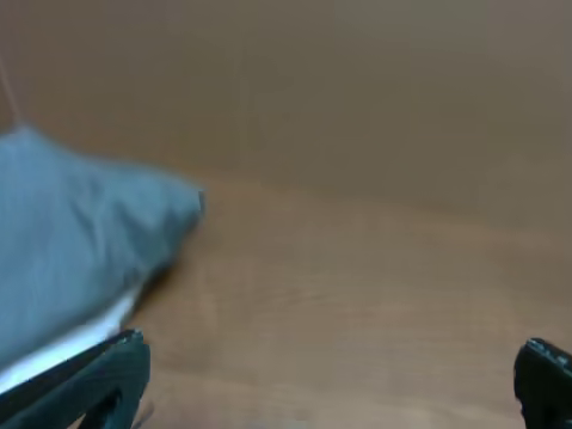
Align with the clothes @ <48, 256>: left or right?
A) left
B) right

A) left

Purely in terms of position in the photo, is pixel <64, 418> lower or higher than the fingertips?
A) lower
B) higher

A) lower

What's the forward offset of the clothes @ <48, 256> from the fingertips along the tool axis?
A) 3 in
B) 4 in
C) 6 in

C) 6 in

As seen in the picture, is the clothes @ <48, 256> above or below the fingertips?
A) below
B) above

B) above

